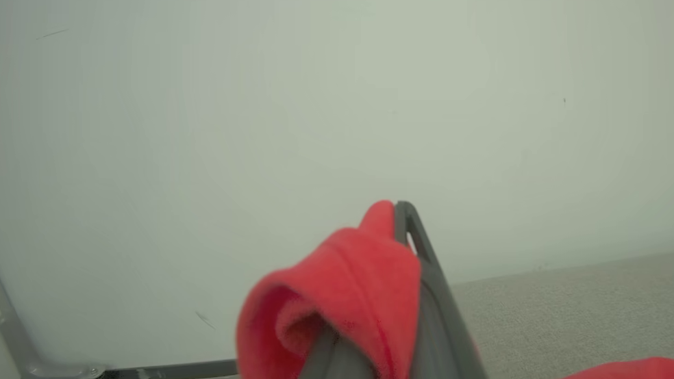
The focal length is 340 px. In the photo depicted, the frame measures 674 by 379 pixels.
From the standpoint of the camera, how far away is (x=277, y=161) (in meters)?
0.795

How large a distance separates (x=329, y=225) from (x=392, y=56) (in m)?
0.389

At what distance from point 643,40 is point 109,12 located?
106.7 centimetres

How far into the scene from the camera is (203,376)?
95.5 cm

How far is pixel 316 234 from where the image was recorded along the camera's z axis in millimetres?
824

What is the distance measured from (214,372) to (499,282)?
83.8cm

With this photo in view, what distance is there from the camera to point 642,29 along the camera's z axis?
2.071ft

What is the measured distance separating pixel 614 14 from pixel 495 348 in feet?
2.273

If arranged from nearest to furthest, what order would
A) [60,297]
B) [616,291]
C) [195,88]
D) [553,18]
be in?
[616,291]
[553,18]
[195,88]
[60,297]

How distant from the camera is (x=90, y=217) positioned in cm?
87.6

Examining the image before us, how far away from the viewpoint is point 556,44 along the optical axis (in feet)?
2.172

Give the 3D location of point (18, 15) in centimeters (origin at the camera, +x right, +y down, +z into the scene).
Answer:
(-64.4, -35.2, 76.8)

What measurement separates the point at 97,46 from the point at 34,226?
1.576 feet

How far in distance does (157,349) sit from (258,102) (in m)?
0.741

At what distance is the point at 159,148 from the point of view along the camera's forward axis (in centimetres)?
81.7

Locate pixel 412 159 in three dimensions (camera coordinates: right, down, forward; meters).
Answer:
(0.168, -0.068, 0.758)

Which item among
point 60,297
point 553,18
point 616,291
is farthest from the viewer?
point 60,297

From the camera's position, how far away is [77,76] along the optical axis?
79.1 cm

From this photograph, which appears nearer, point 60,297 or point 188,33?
point 188,33

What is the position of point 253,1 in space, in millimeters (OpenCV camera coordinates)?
(-157, -360, 718)

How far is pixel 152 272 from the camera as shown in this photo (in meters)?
0.896

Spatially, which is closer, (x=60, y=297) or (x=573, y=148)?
(x=573, y=148)
